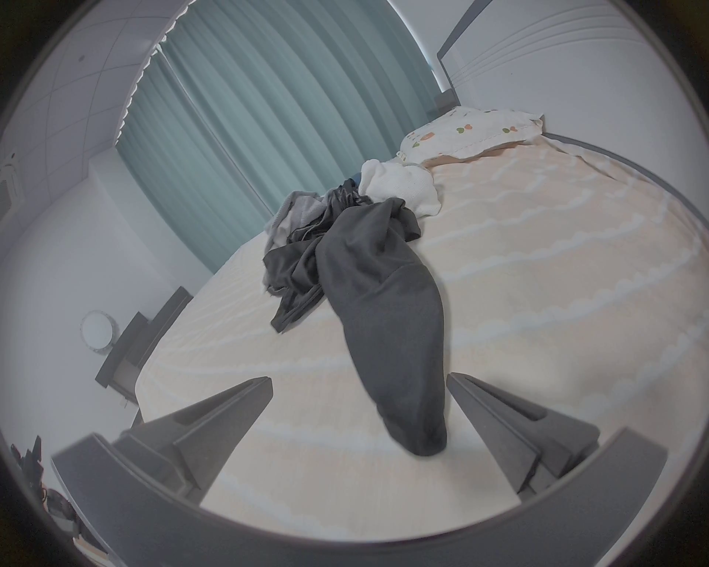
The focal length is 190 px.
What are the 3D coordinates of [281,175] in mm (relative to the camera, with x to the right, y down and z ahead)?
(-628, -938, 1460)

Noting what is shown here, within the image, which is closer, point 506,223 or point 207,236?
point 506,223

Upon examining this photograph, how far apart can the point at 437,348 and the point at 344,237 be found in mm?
175

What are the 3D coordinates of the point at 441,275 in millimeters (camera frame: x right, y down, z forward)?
(101, -10, 208)

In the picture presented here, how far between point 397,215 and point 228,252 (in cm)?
254.3

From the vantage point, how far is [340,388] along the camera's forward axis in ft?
0.560

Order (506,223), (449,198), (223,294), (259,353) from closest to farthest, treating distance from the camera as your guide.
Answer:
(506,223), (259,353), (449,198), (223,294)

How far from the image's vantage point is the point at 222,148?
50.81 inches

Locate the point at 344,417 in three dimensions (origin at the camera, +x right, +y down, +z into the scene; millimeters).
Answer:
(-8, 116, 147)

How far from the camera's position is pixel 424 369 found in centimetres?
11.5

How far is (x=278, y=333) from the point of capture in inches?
11.51

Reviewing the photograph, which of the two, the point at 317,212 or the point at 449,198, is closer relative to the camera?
the point at 449,198

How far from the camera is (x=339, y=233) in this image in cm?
25.6

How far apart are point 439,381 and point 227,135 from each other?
2098 millimetres

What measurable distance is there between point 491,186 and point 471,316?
0.943 feet

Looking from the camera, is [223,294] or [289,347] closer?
[289,347]

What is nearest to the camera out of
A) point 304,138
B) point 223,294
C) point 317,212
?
point 317,212

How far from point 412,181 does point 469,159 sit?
265 mm

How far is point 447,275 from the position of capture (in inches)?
7.98

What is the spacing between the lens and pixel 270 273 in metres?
0.350

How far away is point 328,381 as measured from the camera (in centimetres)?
18.3

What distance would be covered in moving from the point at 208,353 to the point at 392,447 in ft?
1.557

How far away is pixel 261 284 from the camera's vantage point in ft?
1.647
